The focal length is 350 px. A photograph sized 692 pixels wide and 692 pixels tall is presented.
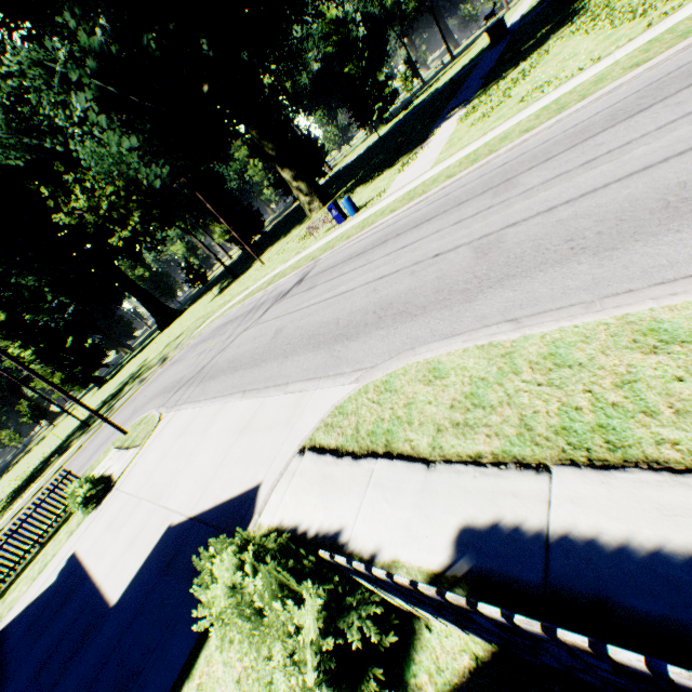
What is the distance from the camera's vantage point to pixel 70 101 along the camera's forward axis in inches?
745

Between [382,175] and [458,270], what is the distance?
63.3ft

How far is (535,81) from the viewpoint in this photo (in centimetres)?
1491

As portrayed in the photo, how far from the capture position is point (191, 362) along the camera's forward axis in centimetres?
1983

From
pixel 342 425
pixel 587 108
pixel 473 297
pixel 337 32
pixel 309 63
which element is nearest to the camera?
pixel 342 425

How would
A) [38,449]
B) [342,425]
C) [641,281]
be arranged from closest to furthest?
1. [641,281]
2. [342,425]
3. [38,449]

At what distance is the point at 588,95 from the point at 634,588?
1208 cm

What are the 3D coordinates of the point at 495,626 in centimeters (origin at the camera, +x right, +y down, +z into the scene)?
(91, 171, 211)

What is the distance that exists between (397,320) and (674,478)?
5344mm

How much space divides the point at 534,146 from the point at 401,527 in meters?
10.7

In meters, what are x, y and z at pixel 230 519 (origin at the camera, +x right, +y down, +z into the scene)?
(-2.10, 3.17, 6.32)

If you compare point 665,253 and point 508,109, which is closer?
point 665,253

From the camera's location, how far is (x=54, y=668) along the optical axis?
21.6 ft

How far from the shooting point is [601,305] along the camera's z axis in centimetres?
445

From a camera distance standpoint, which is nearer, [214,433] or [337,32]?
[214,433]

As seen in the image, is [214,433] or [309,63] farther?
[309,63]

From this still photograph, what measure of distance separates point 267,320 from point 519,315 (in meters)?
11.8

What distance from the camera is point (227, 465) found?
7816mm

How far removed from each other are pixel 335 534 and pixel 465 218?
8.21 metres

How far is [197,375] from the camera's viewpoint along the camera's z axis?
650 inches

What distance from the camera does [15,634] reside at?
884cm

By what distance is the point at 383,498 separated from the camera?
4340 millimetres

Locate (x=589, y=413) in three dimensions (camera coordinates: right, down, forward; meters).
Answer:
(2.44, 0.68, 3.46)
